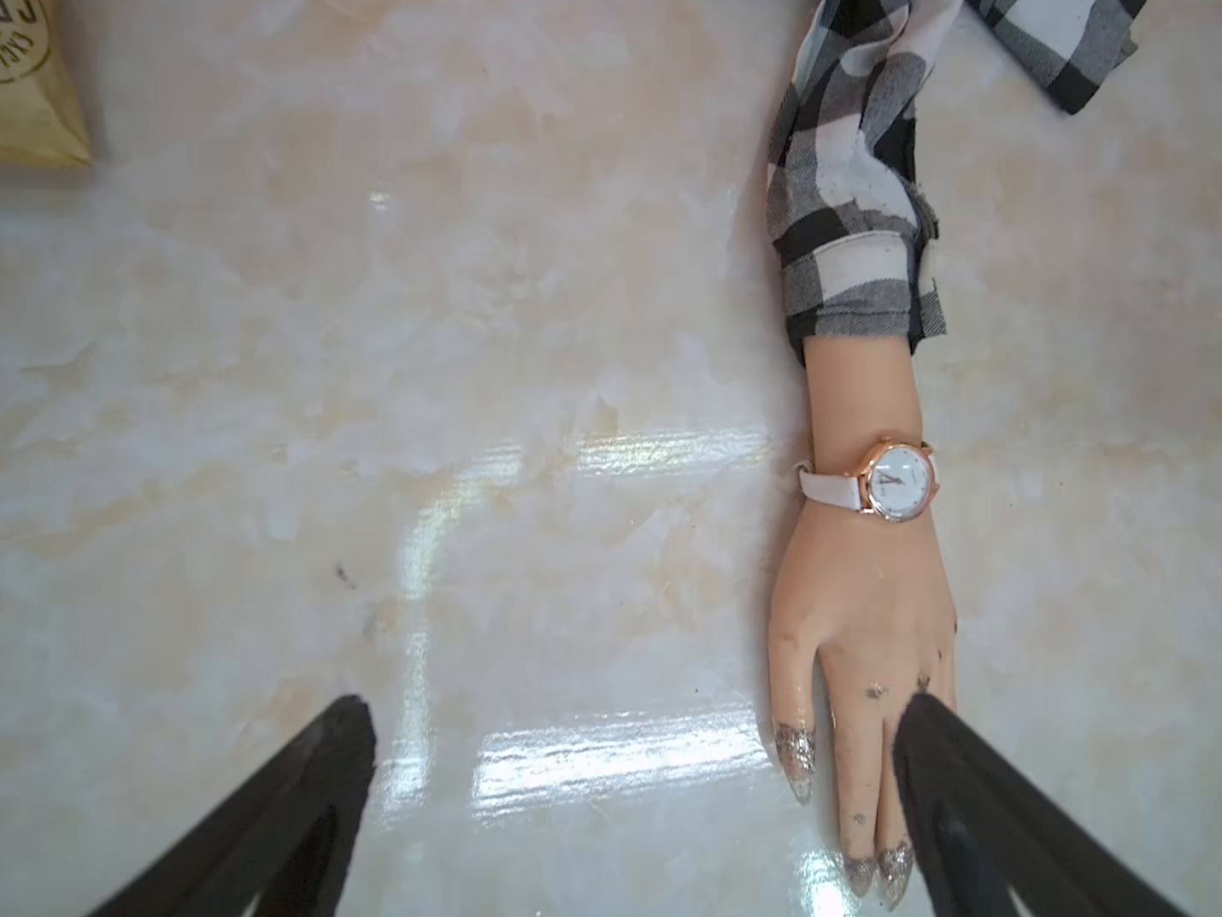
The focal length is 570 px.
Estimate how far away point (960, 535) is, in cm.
28.1
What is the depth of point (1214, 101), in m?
0.327
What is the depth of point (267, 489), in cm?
23.3
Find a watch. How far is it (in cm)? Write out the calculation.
Location: (892, 486)
Endpoints: (800, 481), (937, 481)
Size in pixels = 937 - 800 = 137 px
Physical size ≈ 5.3 cm
Distance = focal length * physical size / size in pixels = 570 * 5.3 / 137 = 22.1 cm
